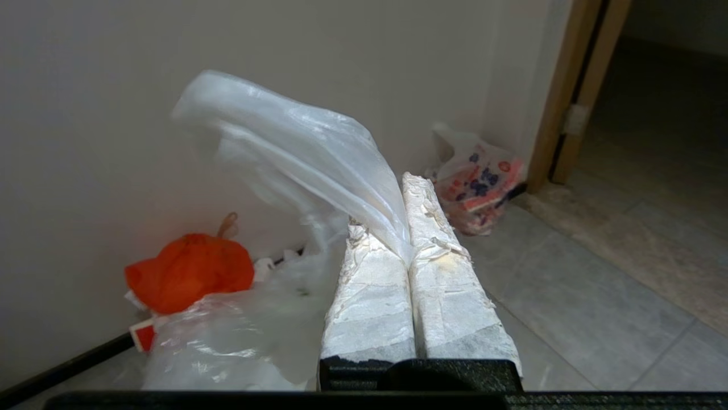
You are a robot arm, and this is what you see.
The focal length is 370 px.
[request] How far does point 168,95 lie from the point of view of this shot (cm)? Just the number.
[reply] 69.6
[request] Looking at this photo, what's the depth of point 663,112 (cm)? Just the number.
[reply] 175.7
[request] Is it the case that point 648,230 lies farther from the camera than point 230,40? (yes/no)
[reply] yes
[request] Find the distance between point 708,324 and the camera. Give it in cm. Just the number.
[reply] 90.6
[request] Camera distance of point 606,275 (cm)? Just the number.
[reply] 103.6
[request] Tell me if point 267,244 is beyond 50 cm from the camera. (yes/no)
[reply] yes
